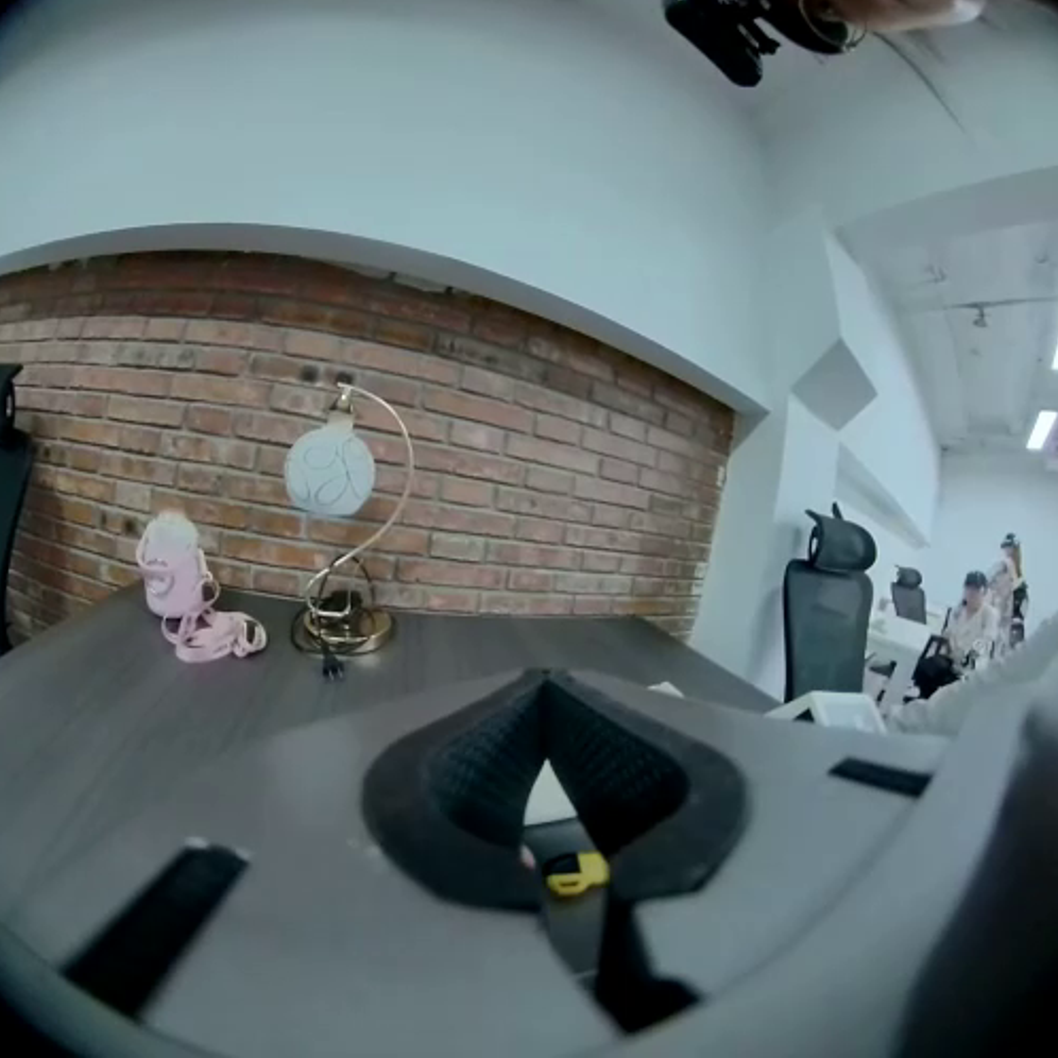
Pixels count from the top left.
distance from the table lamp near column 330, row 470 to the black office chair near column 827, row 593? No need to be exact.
Estimated: 114 centimeters.

